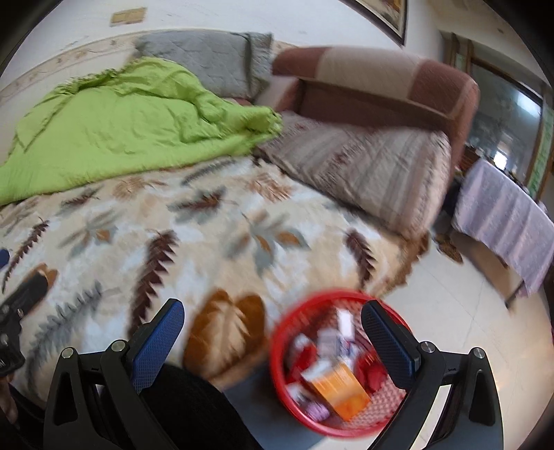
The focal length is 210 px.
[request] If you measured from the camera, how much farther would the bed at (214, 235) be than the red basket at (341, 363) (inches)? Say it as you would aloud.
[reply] Six inches.
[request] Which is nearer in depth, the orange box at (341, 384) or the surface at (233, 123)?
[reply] The orange box at (341, 384).
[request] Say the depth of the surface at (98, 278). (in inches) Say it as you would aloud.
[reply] Nine inches.
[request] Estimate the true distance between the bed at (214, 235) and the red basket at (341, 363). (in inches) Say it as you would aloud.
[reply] Eleven inches.
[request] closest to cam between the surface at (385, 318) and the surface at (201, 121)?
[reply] The surface at (385, 318).
